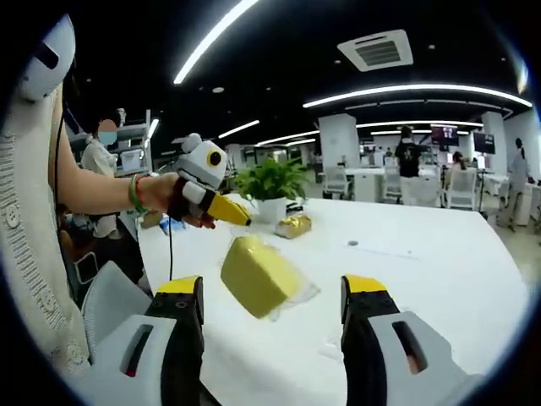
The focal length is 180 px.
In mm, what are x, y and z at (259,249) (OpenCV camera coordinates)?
(-14, 52, 184)

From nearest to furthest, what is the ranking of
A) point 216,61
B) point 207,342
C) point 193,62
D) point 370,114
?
point 207,342
point 193,62
point 216,61
point 370,114

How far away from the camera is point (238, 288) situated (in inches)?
7.09

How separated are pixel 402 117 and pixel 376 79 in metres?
2.422

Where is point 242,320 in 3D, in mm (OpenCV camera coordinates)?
(-63, 252, 313)

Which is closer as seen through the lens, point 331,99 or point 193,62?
point 193,62

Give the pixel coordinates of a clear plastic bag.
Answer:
(296,294)

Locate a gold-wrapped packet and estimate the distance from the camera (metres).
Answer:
(292, 226), 0.702 metres

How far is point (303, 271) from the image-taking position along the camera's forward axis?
1.541 ft

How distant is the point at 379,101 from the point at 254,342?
5588 mm

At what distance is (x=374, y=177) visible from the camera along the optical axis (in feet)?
8.864

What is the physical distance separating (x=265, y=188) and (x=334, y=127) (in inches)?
199.03

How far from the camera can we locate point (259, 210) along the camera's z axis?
910mm

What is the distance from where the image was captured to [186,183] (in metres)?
0.215

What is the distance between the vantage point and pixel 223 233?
0.835m

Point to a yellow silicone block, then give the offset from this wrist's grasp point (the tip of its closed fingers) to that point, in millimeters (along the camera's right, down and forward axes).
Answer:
(256,275), offset (-27, 19, 40)

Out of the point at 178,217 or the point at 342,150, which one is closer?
the point at 178,217

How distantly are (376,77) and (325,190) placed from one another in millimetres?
2752

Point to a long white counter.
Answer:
[439, 279]

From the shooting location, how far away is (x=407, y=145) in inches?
79.93

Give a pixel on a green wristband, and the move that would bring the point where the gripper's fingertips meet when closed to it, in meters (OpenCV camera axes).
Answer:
[133, 195], offset (-0.252, -0.064, 0.116)

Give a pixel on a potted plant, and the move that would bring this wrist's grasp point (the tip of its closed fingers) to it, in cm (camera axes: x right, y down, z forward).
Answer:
(271, 184), offset (-1.2, -12.6, 67.2)

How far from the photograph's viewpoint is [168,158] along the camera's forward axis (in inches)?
195.00
